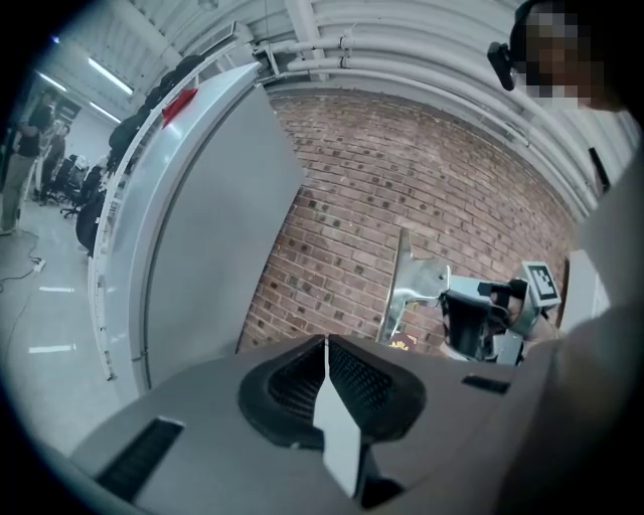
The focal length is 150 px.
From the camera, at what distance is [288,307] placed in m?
0.73

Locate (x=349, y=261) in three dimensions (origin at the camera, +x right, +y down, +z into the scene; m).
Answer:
(0.121, 0.016, 0.704)

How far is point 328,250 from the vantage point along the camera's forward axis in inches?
28.66

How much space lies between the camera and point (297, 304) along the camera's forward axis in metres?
0.73

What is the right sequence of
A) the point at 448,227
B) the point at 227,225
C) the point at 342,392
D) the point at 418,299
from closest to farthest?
the point at 342,392
the point at 418,299
the point at 227,225
the point at 448,227

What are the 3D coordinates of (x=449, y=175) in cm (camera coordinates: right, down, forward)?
(70.8, -46.6, 64.7)

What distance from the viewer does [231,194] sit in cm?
38.5

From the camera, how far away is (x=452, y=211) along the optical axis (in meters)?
0.63

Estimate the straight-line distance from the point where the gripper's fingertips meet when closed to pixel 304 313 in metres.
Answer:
0.65

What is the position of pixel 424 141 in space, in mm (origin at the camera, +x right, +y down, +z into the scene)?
(617, -720, 693)

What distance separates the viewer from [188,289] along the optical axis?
34.6 centimetres

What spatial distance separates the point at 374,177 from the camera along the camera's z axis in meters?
0.72

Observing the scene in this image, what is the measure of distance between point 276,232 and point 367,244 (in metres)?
0.44

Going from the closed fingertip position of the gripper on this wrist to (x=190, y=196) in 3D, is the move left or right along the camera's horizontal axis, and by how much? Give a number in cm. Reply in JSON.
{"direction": "left", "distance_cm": 32.1}

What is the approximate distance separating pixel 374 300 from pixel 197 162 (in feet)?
2.57

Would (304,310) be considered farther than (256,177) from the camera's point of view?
Yes

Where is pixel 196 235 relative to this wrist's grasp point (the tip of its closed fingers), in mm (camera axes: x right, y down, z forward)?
(-342, -111, 217)

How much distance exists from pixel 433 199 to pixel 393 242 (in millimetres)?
330

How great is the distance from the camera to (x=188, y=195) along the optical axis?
0.27 meters

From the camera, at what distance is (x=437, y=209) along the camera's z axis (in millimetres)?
647

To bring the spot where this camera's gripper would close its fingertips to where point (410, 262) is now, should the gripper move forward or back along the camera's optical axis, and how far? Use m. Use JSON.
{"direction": "forward", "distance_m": 0.084}

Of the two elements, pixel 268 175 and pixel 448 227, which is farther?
pixel 448 227

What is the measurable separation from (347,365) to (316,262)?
656 mm

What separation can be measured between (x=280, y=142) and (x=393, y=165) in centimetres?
60.6

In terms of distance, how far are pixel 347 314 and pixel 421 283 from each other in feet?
1.84

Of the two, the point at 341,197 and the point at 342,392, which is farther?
the point at 341,197

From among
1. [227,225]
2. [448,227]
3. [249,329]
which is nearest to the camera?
[227,225]
